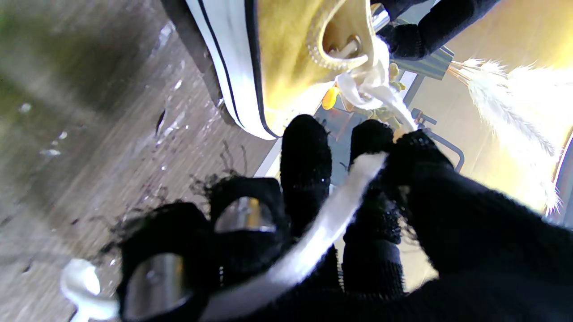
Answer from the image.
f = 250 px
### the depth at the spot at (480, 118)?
48.9 centimeters

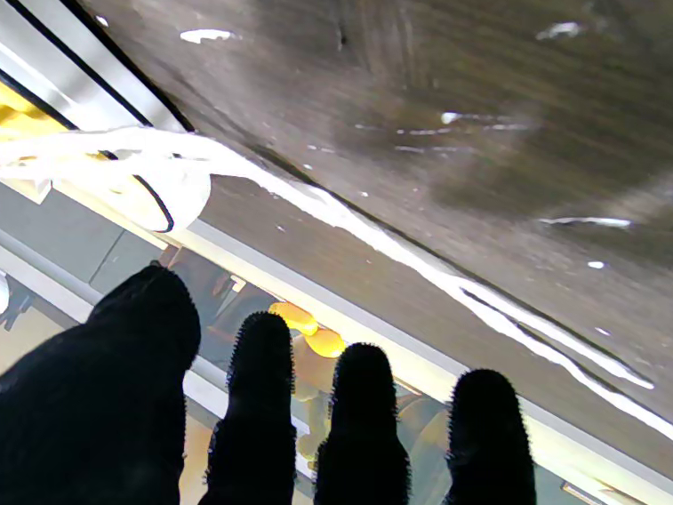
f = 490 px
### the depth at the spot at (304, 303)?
50.9 centimeters

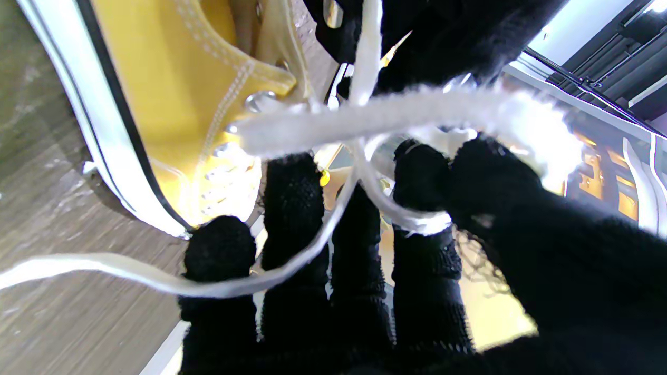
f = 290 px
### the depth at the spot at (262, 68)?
9.0 centimeters

